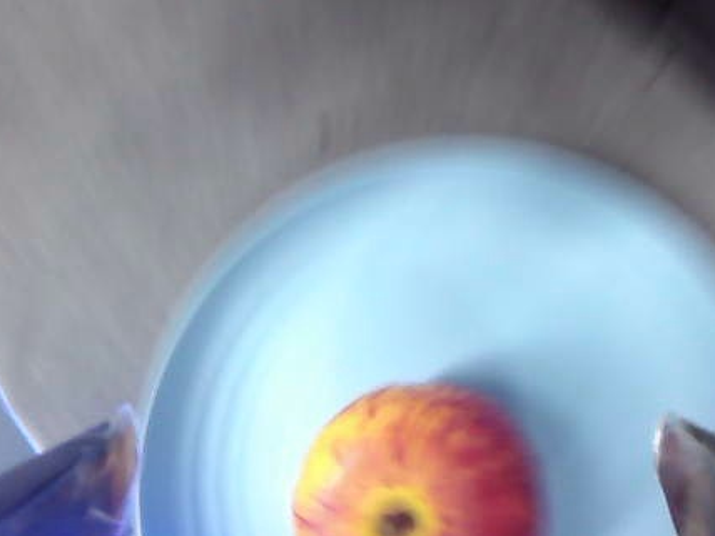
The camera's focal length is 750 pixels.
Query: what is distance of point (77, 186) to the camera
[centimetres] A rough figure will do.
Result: 29 cm
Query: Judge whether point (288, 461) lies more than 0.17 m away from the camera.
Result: Yes
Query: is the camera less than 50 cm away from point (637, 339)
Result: Yes
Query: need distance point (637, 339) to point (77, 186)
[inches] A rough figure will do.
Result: 8 in
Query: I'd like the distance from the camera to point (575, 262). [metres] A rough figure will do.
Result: 0.24 m
